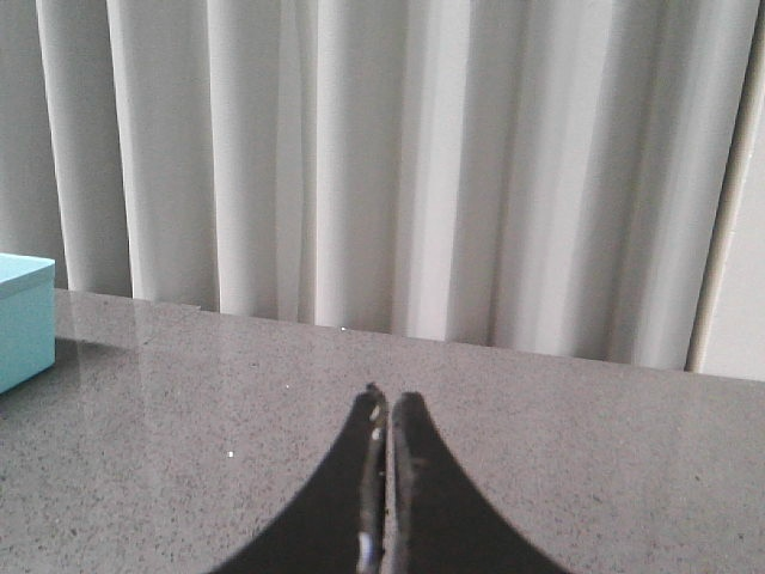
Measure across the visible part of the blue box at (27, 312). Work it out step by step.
Physical span ~ 11.2 cm
Edges: (27, 257), (27, 378)
Span in pixels = 378 - 257 = 121 px
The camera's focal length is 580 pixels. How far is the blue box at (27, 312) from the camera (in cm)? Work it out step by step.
Depth = focal length * physical span / span in pixels = 580 * 11.2 / 121 = 53.7 cm
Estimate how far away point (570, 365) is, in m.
0.624
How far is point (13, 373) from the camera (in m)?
0.514
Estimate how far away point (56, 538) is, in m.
0.358
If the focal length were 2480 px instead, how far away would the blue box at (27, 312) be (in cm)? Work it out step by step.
Depth = focal length * physical span / span in pixels = 2480 * 11.2 / 121 = 229.6 cm
